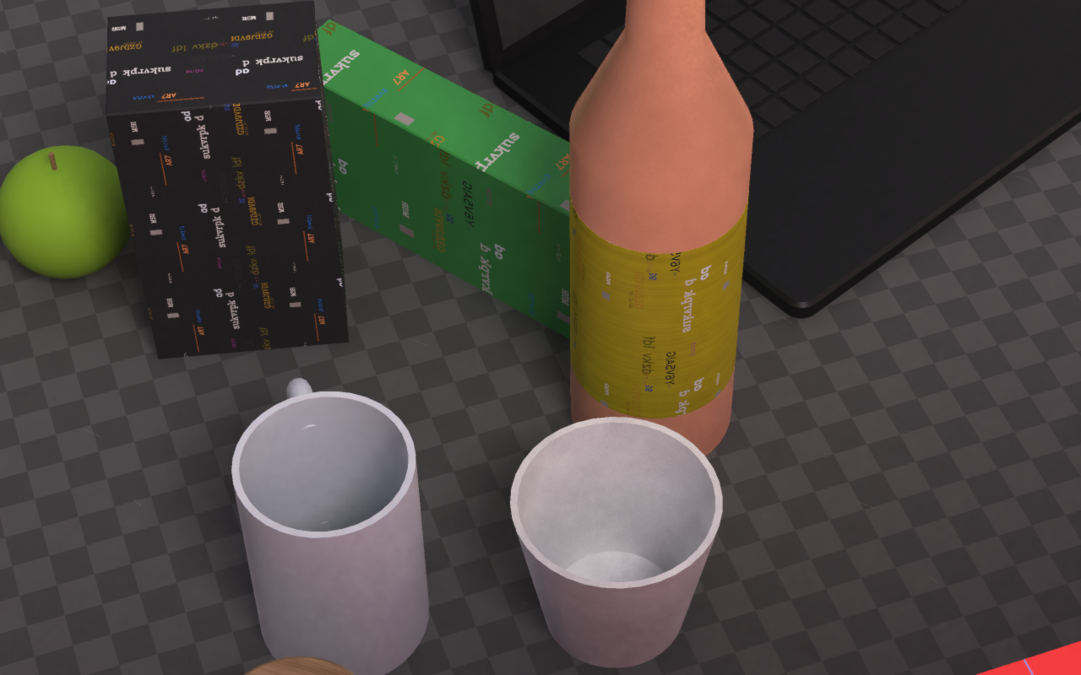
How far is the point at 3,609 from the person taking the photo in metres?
1.03

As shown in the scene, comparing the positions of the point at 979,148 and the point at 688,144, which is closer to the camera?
the point at 688,144

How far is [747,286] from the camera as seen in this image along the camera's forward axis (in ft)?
3.77

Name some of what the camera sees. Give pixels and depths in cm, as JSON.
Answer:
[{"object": "box", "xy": [449, 175], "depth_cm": 109.9}, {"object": "cup", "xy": [616, 531], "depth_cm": 103.3}]

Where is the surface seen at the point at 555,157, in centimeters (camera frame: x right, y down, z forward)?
(0.7, -8.4, 108.4)

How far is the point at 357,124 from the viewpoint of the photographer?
1.12m

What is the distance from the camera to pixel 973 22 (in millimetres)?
1253

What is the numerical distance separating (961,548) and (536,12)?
0.38m

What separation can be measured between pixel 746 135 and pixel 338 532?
9.08 inches

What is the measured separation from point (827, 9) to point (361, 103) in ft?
0.96

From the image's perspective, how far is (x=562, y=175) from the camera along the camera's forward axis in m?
1.08

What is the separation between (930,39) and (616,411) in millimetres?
328

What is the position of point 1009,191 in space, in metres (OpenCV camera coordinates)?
(0.240, -0.075, 1.188)

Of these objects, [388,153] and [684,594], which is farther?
[388,153]

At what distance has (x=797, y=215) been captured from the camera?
3.813 ft

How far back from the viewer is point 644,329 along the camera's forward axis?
998 millimetres

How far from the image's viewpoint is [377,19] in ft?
4.20

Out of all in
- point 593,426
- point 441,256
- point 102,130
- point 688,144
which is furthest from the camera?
point 102,130
